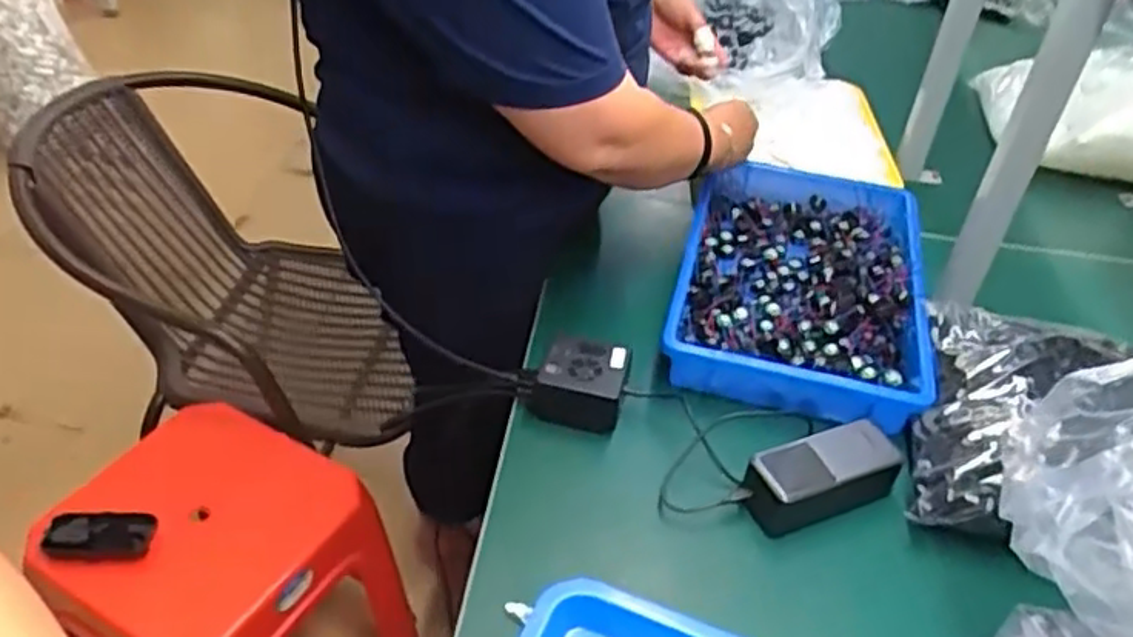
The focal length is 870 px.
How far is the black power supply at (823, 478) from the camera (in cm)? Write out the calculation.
Edges: (745, 506), (899, 448)
Physical size: about 13.8 cm
Size in pixels = sqrt((899 - 745)^2 + (506 - 448)^2) = 165 px
Distance from the camera = focal length * physical size / size in pixels = 870 * 13.8 / 165 = 72.8 cm
